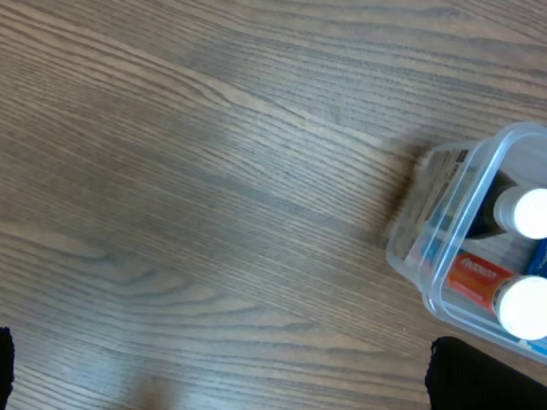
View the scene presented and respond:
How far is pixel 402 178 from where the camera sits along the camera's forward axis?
37.6 centimetres

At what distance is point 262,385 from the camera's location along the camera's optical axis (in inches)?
15.04

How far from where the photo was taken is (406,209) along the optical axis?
0.369 meters

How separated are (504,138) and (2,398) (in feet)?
0.932

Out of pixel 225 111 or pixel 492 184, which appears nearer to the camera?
pixel 492 184

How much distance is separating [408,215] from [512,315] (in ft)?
0.404

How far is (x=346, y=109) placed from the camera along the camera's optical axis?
14.24 inches

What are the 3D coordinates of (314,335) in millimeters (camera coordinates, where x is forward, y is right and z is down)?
(383, 34, 112)

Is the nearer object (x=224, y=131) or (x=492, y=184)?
(x=492, y=184)

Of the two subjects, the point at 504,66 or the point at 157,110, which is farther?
the point at 504,66

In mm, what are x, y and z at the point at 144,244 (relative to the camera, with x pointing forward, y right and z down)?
(350, -107, 33)

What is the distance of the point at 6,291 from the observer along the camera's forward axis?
337 millimetres

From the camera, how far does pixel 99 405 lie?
36.2 cm

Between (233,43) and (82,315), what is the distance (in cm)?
25.6

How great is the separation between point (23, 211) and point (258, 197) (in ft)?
0.629

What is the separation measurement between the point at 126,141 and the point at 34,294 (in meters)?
0.150

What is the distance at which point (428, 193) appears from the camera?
1.117ft

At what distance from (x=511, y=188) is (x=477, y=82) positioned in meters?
0.136

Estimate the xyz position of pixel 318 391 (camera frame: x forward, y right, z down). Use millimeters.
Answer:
(391, 38, 164)

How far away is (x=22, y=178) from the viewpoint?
0.328 meters

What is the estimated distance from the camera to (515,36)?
37.5cm

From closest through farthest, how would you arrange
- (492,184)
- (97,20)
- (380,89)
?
(492,184), (97,20), (380,89)

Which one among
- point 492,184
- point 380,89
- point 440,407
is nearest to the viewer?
point 440,407
